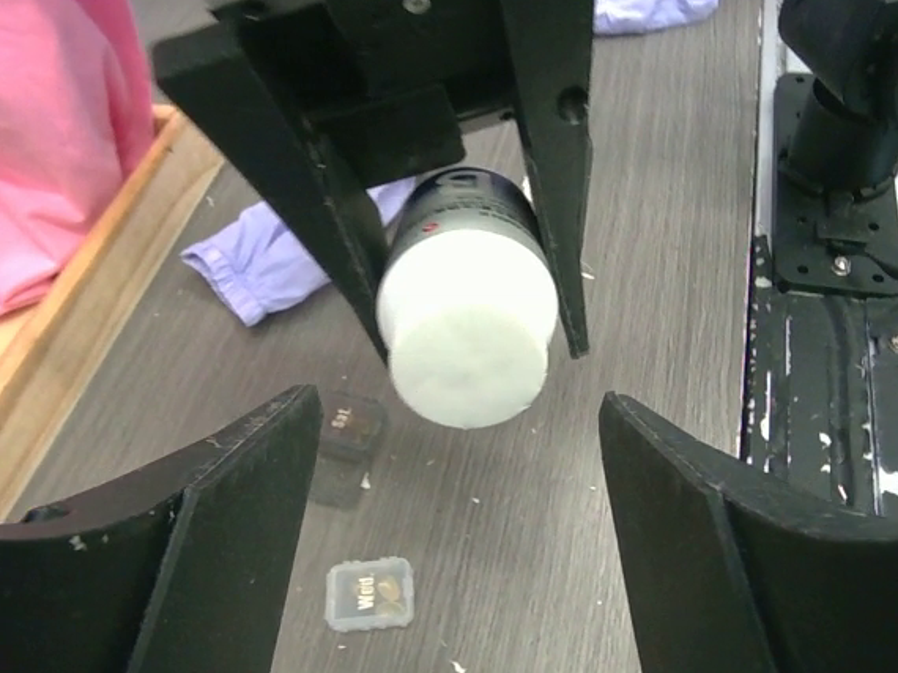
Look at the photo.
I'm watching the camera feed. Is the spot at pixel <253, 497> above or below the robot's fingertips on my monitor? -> below
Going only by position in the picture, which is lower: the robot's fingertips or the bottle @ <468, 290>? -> the robot's fingertips
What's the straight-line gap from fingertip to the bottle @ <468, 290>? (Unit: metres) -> 0.027 m
